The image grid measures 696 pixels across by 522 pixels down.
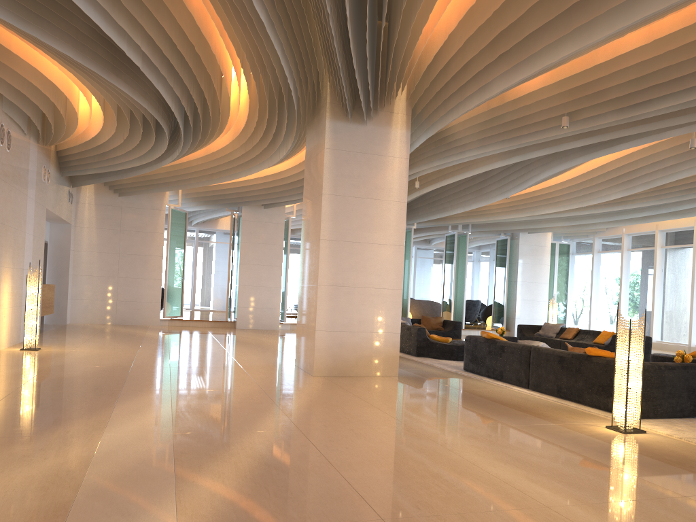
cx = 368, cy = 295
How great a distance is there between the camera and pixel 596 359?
6692 millimetres

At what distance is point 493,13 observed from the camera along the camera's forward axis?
5.99 metres

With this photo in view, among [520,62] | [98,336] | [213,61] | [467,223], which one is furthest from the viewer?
[467,223]

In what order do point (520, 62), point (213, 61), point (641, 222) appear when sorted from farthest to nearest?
point (641, 222) → point (213, 61) → point (520, 62)

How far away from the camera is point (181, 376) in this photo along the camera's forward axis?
25.1ft

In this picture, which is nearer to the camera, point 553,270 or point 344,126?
point 344,126

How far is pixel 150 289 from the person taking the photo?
55.2 feet

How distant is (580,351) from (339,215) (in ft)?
11.8

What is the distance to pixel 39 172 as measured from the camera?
11561 millimetres

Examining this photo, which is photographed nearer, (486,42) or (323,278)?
(486,42)

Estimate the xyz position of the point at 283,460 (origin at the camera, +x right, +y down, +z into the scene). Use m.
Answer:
(-0.58, 1.11, 4.06)

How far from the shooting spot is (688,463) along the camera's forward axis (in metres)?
4.52

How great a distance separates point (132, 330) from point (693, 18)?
42.9 feet

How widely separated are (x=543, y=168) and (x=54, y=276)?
1231 centimetres

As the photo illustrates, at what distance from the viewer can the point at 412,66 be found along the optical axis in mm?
7579

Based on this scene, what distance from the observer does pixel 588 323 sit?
67.0 ft

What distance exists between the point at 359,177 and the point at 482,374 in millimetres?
3432

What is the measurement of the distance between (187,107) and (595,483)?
722 cm

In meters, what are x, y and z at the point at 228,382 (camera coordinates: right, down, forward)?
(-1.71, 1.05, 7.34)

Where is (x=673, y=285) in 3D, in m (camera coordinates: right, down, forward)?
(8.78, -0.29, 17.36)

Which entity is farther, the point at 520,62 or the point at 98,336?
the point at 98,336

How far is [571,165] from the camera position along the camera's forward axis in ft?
33.5

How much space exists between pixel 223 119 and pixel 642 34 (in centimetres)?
696
